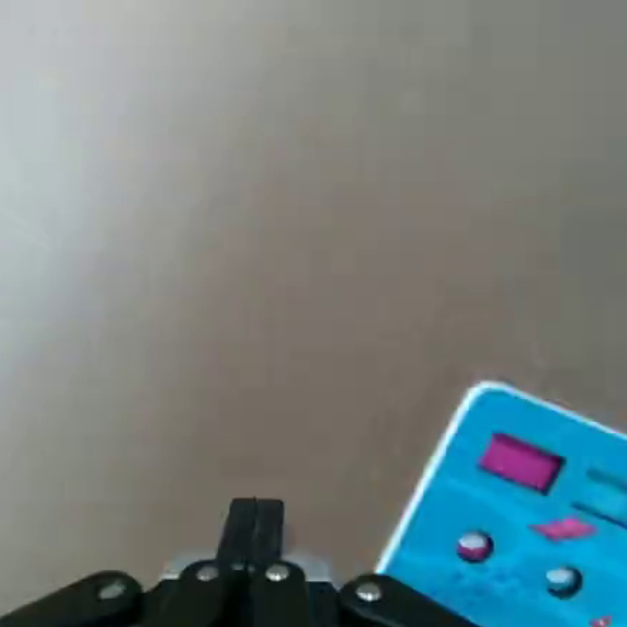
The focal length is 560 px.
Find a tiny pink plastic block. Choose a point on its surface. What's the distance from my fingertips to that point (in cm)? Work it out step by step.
Where the fingertips would meet: pixel (259, 529), depth ≈ 15.6 cm
Tiny pink plastic block: pixel (529, 466), depth ≈ 17.9 cm
Ahead = object depth − fingertip depth = 17.9 − 15.6 = 2.3 cm
Right of the fingertips ≈ 8.7 cm
Down from the fingertips ≈ -1.3 cm
Distance = √(ahead² + right² + down²) = √(2.3² + 8.7² + (-1.3)²) = 9.1 cm
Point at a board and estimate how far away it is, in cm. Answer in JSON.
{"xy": [589, 545], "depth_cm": 18.1}
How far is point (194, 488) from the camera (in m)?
0.190
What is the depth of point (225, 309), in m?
0.176
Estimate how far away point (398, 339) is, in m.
0.175
